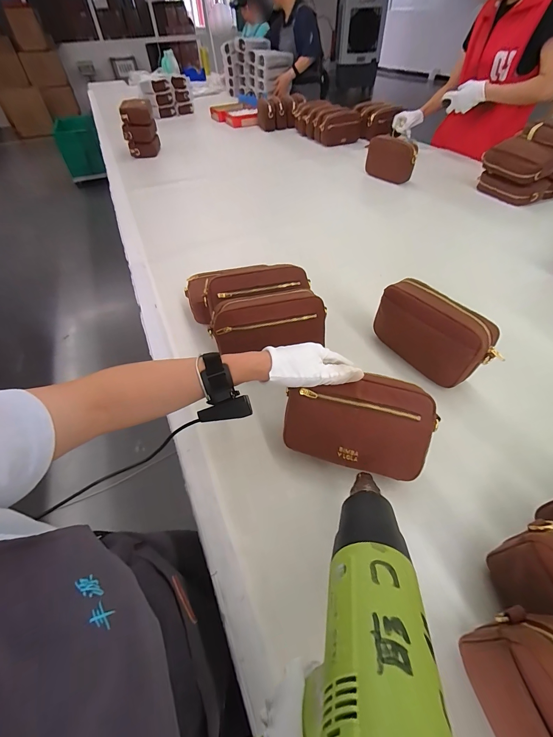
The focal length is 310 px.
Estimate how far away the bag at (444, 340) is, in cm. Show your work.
Opposite edges: (383, 292), (500, 358)
Actual size ≈ 24.1 cm
Size in the image = √((500 - 383)² + (358 - 292)²) = 134 px
Distance from the camera = focal length × actual size / size in the image = 310 × 24.1 / 134 = 55.8 cm
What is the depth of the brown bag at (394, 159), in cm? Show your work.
Opposite edges: (367, 152), (415, 165)
Actual size ≈ 18.9 cm
Size in the image = √((415 - 367)² + (165 - 152)²) = 50 px
Distance from the camera = focal length × actual size / size in the image = 310 × 18.9 / 50 = 117.2 cm
